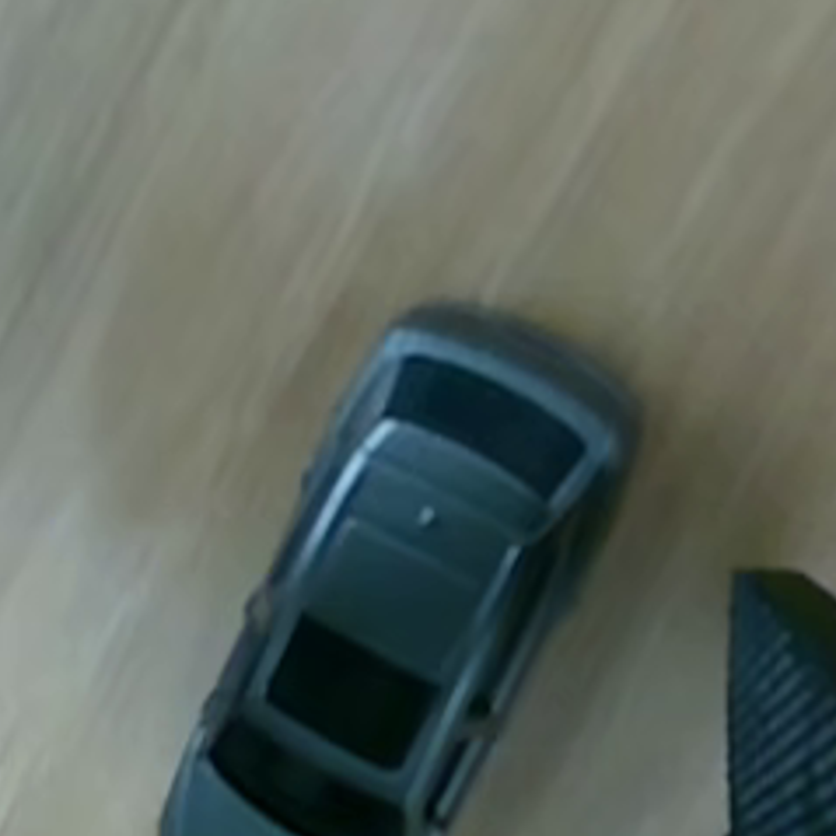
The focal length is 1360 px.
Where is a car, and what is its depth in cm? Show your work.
Location: (477, 449)
Opposite edges: (269, 577), (513, 699)
Span in the image = sqrt((513 - 269)^2 + (699 - 577)^2) = 273 px
Physical span: about 2.5 cm
Depth = focal length * physical span / span in the image = 1360 * 2.5 / 273 = 12.5 cm
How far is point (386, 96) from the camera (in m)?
0.134
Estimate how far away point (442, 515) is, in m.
0.119
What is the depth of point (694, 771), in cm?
14.2
